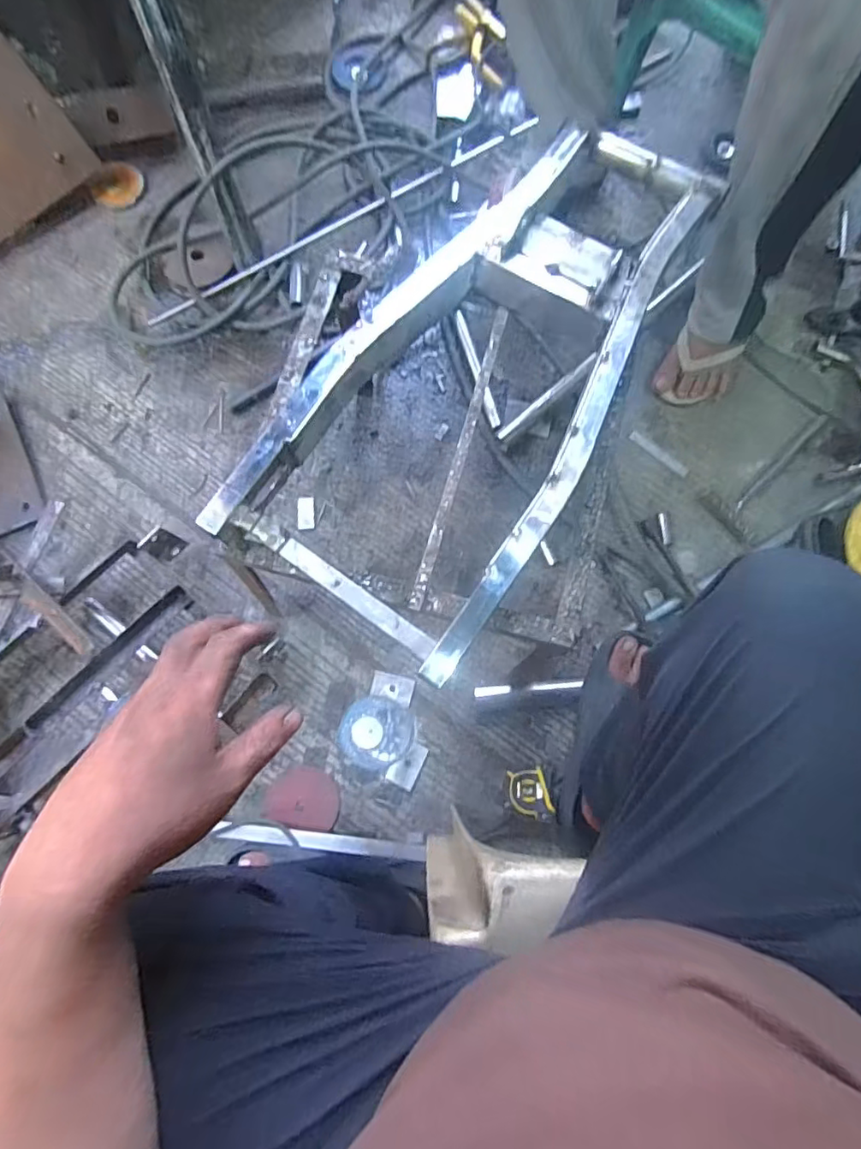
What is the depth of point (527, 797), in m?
0.74
